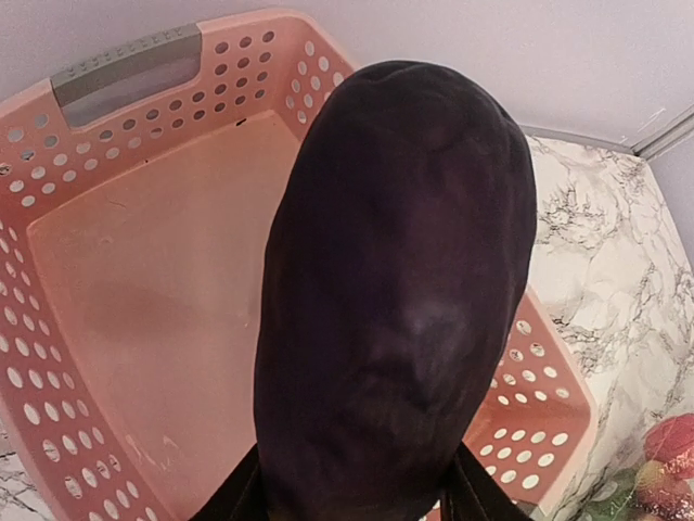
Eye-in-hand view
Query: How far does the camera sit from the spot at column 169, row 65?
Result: 15 centimeters
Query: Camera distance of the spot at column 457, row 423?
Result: 7 centimeters
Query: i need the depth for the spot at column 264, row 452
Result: 7 centimeters
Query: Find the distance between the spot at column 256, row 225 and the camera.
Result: 21 centimeters
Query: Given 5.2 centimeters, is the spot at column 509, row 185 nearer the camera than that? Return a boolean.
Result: false
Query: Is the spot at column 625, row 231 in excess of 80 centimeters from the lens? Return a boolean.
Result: false
